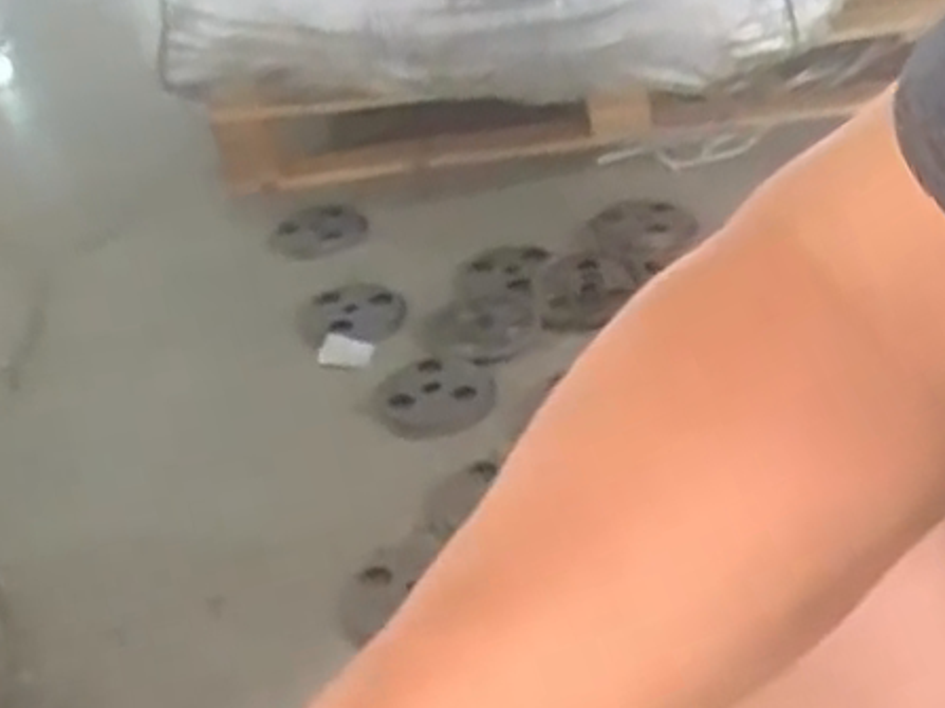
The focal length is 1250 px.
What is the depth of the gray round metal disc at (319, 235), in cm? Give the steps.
Opposite edges: (272, 246), (365, 215)
Actual size ~ 13.0 cm
Apparent size = sqrt((365 - 272)**2 + (246 - 215)**2) = 98 px
Depth = focal length * actual size / apparent size = 1250 * 13.0 / 98 = 165.8 cm
